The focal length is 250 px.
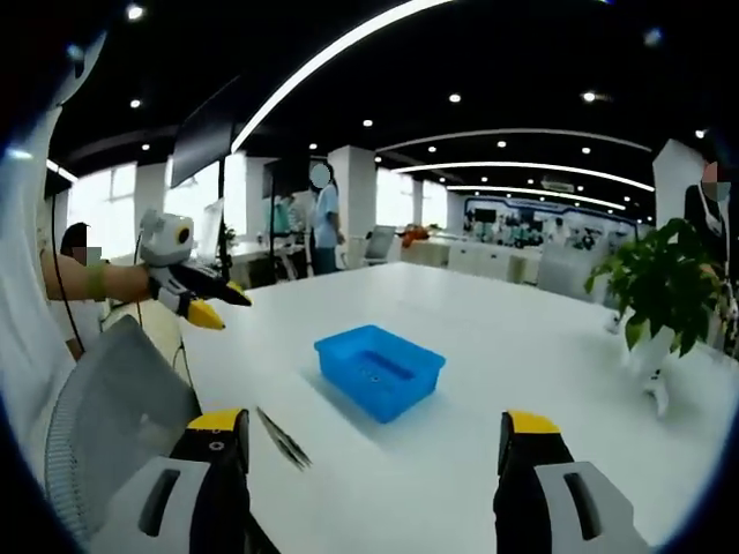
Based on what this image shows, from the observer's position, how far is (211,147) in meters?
0.62

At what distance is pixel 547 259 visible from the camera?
1361 mm

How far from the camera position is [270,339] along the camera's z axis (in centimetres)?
47.4

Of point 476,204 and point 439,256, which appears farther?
point 476,204

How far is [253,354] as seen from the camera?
41.5cm

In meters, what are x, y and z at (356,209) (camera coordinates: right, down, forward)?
(-0.306, -1.583, 4.228)

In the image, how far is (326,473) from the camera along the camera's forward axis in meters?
0.20

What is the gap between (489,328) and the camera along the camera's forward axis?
1.788ft

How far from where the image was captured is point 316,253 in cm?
232.8

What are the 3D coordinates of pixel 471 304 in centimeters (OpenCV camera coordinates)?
(30.8, 2.4, 71.9)

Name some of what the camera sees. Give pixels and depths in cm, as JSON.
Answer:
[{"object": "tweezers", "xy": [283, 439], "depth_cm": 23.8}, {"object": "container", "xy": [381, 367], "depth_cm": 39.4}]

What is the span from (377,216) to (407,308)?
4267mm

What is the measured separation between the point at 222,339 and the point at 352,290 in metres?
0.48

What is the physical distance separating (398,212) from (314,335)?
5.38 meters

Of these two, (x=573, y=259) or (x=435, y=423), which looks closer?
(x=435, y=423)

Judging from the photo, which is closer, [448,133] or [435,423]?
[435,423]

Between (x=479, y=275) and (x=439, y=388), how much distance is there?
2.60 metres

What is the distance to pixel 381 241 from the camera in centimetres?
252.1
